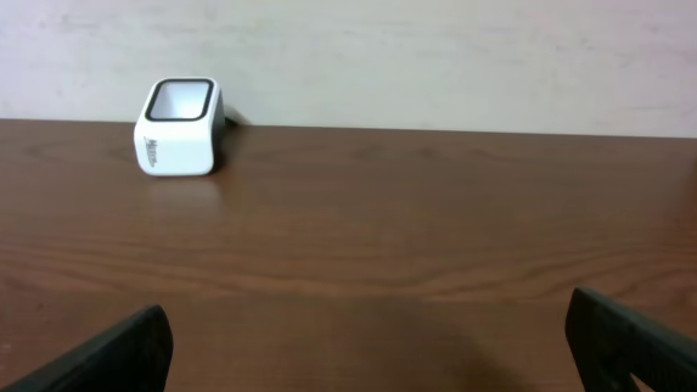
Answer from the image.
Question: whats closer to the camera the surface at (411, 255) or the surface at (341, 95)
Answer: the surface at (411, 255)

Question: whats closer to the camera the surface at (236, 315) or the surface at (546, 164)
Answer: the surface at (236, 315)

Question: whats closer to the camera the surface at (88, 229) or the surface at (414, 34)
Answer: the surface at (88, 229)

